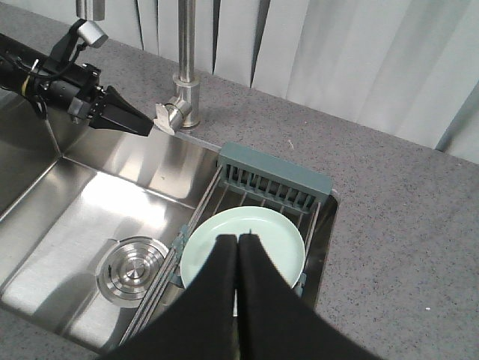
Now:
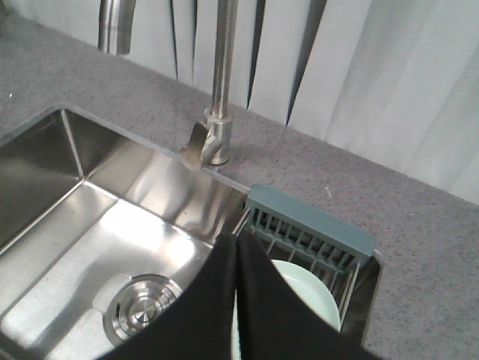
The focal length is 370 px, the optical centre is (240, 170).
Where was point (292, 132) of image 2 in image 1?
[256, 93]
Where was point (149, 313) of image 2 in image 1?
[139, 271]
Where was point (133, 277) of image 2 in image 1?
[120, 241]
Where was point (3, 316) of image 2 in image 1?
[2, 287]
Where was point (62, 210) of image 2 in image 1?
[44, 186]
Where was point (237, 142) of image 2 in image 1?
[206, 105]
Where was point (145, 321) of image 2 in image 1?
[136, 278]
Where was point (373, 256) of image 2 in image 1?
[331, 195]
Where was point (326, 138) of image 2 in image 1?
[287, 96]
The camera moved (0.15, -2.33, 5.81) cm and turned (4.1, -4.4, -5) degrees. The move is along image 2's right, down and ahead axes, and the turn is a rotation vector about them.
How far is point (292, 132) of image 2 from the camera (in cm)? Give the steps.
Same point in image 1: (256, 93)
Lens distortion: small
Without the rotation = (256, 93) rotated by (-4.1, 4.4, 5) degrees = (290, 123)
Shift in y = 123 - 132 = -9 px, too small to triangulate
Depth by eye: about 66.5 cm
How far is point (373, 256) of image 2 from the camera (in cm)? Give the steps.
Same point in image 1: (331, 195)
Lens distortion: small
Without the rotation = (331, 195) rotated by (-4.1, 4.4, 5) degrees = (359, 232)
Shift in y = 232 - 256 = -24 px
Pixels from centre = 232 - 170 = 62 px
Depth = (focal length * move down - pixels from centre * move ahead) / shift = (370 * (-2.33) - 62 * 5.81) / (-24) = (-862.1 - 360.22) / (-24) = -1222.32 / (-24) = 50.9 cm
